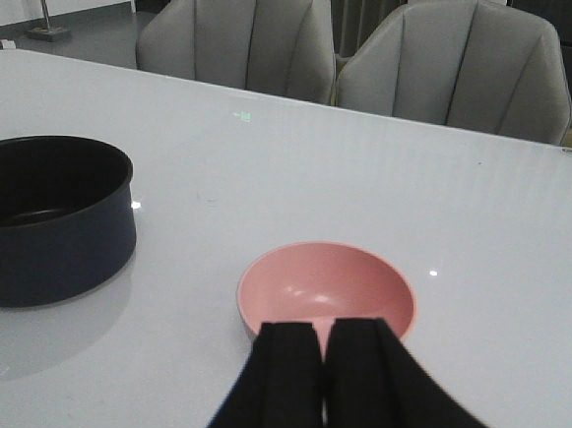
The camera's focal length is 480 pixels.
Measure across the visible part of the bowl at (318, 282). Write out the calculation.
Physical span ≈ 13.4 cm
Opposite edges: (237, 297), (413, 297)
Span in pixels = 413 − 237 = 176 px
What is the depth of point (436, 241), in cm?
54.4
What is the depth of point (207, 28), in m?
1.166
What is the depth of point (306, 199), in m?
0.600
